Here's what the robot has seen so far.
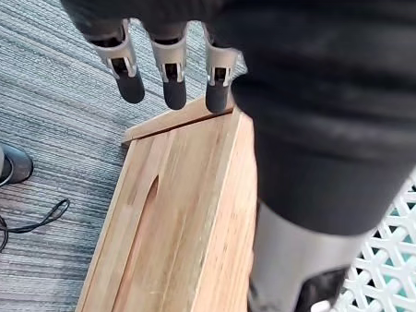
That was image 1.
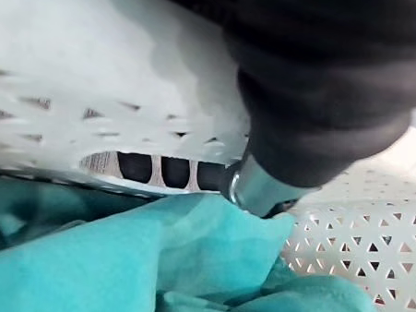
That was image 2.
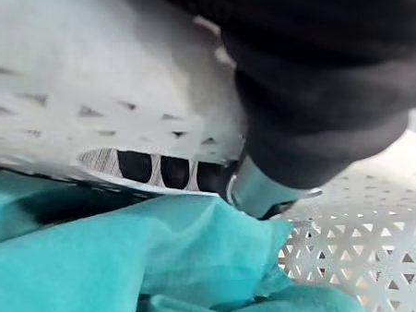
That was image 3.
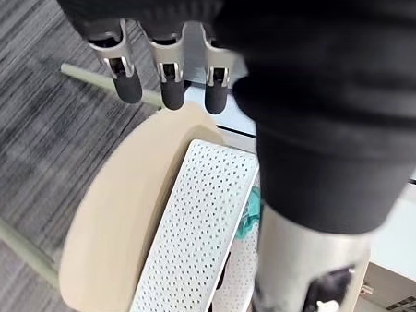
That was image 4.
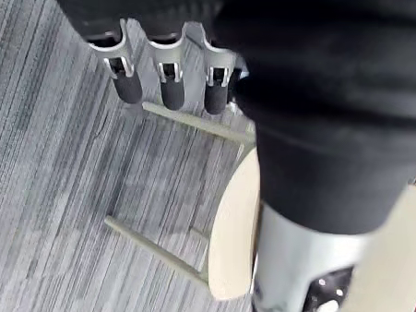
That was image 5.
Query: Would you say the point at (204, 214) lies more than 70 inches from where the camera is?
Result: no
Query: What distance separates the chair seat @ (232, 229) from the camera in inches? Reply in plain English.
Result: The distance between the camera and the chair seat @ (232, 229) comes out to 23.3 inches.
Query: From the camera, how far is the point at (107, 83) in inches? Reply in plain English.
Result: From where the picture was taken, the point at (107, 83) is about 29.2 inches away.
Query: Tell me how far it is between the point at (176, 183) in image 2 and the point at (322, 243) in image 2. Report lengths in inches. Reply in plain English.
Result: The point at (176, 183) in image 2 and the point at (322, 243) in image 2 are 5.8 inches apart.
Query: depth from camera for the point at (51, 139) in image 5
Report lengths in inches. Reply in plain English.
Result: The estimated depth of the point at (51, 139) in image 5 from the camera is 26.8 inches.
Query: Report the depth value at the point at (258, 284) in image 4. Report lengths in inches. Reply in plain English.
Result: The picture puts the point at (258, 284) in image 4 at a depth of 5.4 inches.
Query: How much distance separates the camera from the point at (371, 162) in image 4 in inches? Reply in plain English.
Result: The point at (371, 162) in image 4 lies at roughly 3.3 inches from the camera.
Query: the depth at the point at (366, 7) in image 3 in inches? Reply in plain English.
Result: The depth of the point at (366, 7) in image 3 is 1.8 inches.
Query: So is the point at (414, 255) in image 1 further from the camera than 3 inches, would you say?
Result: yes
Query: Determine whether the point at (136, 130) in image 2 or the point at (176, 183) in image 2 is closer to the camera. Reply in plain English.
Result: Depth-wise, of the point at (136, 130) in image 2 and the point at (176, 183) in image 2, the nearer is the point at (136, 130) in image 2.
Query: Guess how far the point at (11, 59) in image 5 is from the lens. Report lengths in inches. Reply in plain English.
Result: The estimated depth of the point at (11, 59) in image 5 from the camera is 22.6 inches.
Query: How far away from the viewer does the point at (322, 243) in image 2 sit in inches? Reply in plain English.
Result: The distance from the camera to the point at (322, 243) in image 2 is 8.6 inches.
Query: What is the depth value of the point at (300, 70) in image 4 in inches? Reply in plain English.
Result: The z-distance from the camera to the point at (300, 70) in image 4 is 2.9 inches.
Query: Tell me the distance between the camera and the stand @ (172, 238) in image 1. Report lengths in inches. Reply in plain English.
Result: Measured from the camera, the stand @ (172, 238) in image 1 is 10.1 inches away.
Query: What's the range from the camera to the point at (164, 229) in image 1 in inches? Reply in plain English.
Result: Measured from the camera, the point at (164, 229) in image 1 is 11.1 inches away.
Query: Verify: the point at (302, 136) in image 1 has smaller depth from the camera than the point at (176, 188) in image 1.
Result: yes
